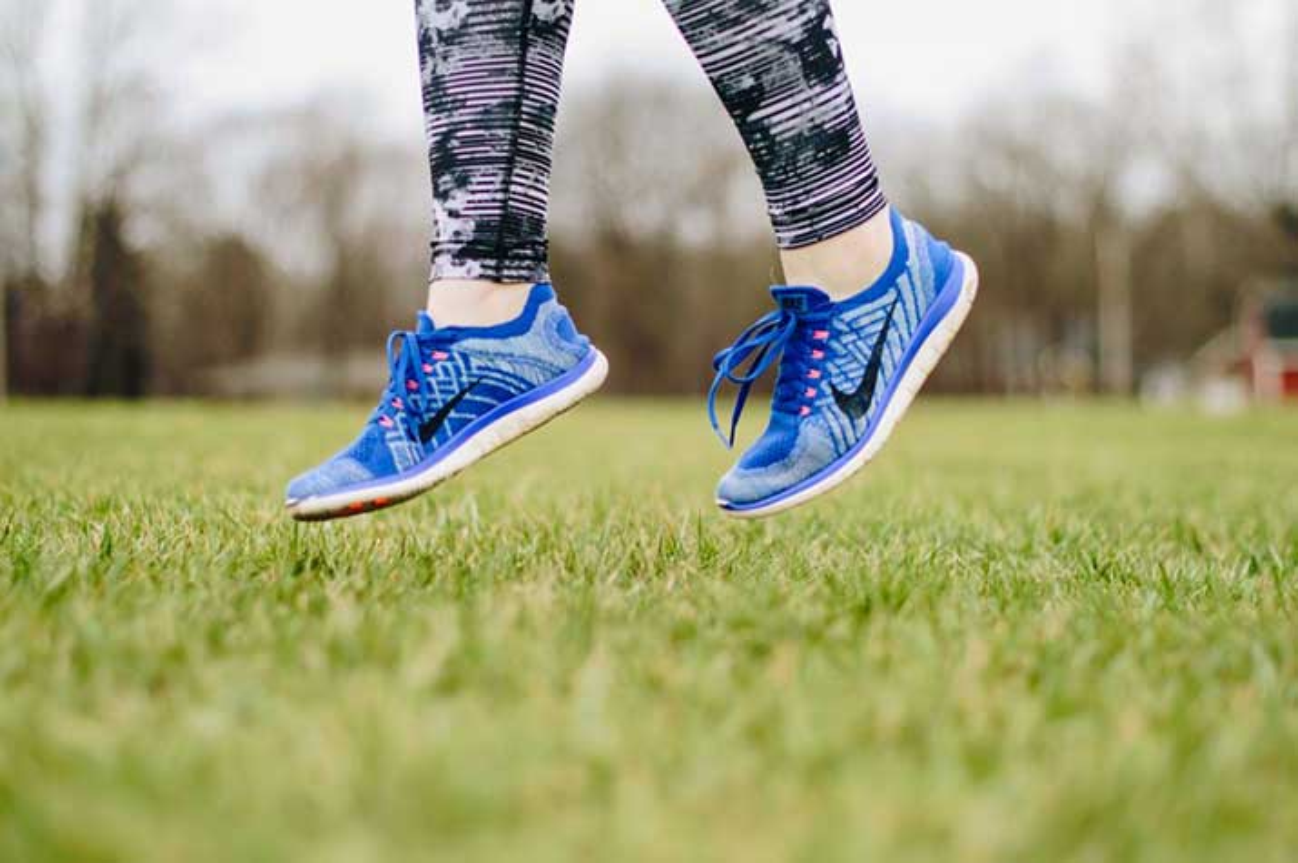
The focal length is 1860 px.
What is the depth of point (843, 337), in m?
1.41
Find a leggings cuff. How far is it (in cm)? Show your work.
Pixel: (492, 262)
Edges: (432, 260), (549, 264)
Apparent size = √((549 − 432)² + (264 − 260)²) = 117 px
True size ≈ 8.7 cm
Distance = focal length × true size / apparent size = 1860 × 8.7 / 117 = 138.3 cm
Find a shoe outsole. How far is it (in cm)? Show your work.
Pixel: (463, 447)
Edges: (300, 520), (605, 375)
Apparent size = √((605 − 300)² + (520 − 375)²) = 338 px
True size ≈ 24.9 cm
Distance = focal length × true size / apparent size = 1860 × 24.9 / 338 = 137.0 cm
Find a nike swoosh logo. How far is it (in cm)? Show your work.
Pixel: (868, 378)
Edges: (850, 416), (899, 297)
Apparent size = √((899 − 850)² + (416 − 297)²) = 129 px
True size ≈ 9.8 cm
Distance = focal length × true size / apparent size = 1860 × 9.8 / 129 = 141.3 cm
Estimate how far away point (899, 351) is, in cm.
143.1
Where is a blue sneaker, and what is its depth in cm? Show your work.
Pixel: (454, 406)
Edges: (291, 511), (574, 329)
Apparent size = √((574 − 291)² + (511 − 329)²) = 336 px
True size ≈ 24.9 cm
Distance = focal length × true size / apparent size = 1860 × 24.9 / 336 = 137.8 cm
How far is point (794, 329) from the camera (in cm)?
142.0
